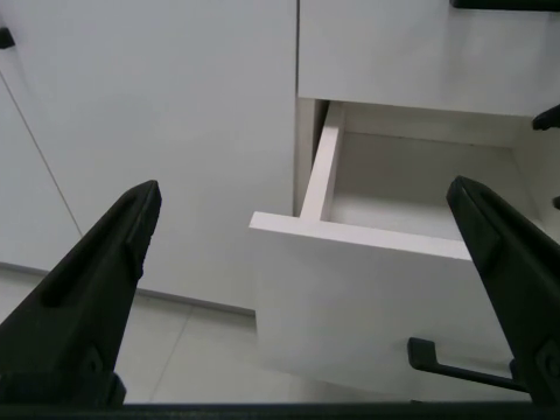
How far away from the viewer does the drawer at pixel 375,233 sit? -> about 27.4 centimetres
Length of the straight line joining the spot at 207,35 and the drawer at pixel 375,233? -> about 28.2 centimetres
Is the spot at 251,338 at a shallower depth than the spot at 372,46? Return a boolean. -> false
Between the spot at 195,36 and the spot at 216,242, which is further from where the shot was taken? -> the spot at 216,242
